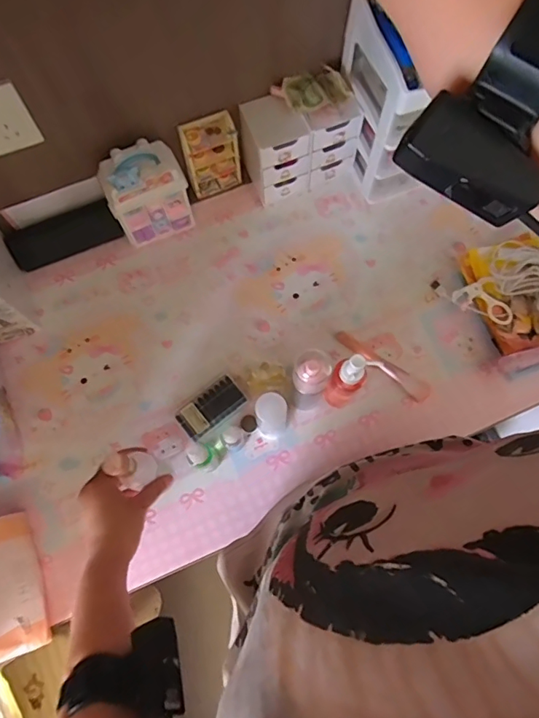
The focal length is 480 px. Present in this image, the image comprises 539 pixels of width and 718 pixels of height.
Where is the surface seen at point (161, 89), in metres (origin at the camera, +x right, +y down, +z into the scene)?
(-0.142, -0.353, 0.631)

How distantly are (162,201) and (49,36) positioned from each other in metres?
0.23

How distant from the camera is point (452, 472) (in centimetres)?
26.2

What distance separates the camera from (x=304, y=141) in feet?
2.25

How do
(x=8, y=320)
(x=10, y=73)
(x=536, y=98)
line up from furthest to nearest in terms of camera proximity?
(x=8, y=320)
(x=10, y=73)
(x=536, y=98)

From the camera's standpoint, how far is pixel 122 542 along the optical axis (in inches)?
19.79

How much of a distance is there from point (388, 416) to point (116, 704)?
45.8cm

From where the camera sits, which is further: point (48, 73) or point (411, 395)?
point (411, 395)

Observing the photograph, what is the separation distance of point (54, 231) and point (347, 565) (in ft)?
2.26

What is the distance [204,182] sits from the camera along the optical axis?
0.77 metres

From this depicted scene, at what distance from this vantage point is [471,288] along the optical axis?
2.275ft

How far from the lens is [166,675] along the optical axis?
1.248 ft

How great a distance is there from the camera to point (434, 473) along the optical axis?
0.27 meters

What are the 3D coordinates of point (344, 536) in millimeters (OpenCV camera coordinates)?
(39, 91, 248)

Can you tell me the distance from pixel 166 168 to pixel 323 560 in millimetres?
573

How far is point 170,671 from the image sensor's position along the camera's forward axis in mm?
382

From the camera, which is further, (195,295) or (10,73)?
(195,295)

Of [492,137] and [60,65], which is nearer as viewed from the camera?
[492,137]

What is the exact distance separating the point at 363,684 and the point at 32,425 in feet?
2.01

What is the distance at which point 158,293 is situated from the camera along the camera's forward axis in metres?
0.73

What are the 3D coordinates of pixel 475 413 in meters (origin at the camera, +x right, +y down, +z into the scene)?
(0.286, 0.075, 0.668)

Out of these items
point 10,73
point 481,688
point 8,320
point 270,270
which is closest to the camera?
point 481,688
